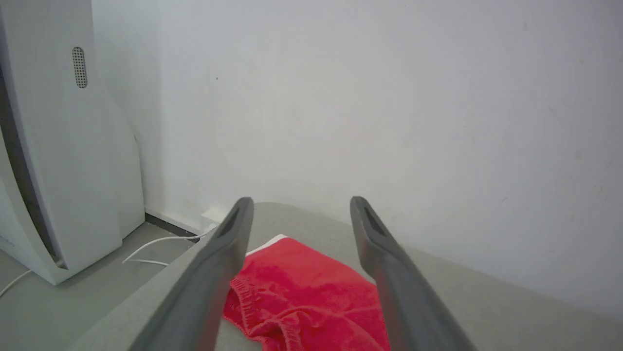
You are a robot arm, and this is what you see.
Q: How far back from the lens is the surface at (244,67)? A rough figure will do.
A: around 63 centimeters
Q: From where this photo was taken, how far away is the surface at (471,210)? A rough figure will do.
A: around 56 centimeters
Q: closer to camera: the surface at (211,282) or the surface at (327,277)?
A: the surface at (211,282)
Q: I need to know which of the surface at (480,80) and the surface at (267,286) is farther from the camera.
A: the surface at (480,80)
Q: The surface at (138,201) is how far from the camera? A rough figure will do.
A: around 88 centimeters
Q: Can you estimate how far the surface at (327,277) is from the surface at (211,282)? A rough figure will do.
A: around 27 centimeters
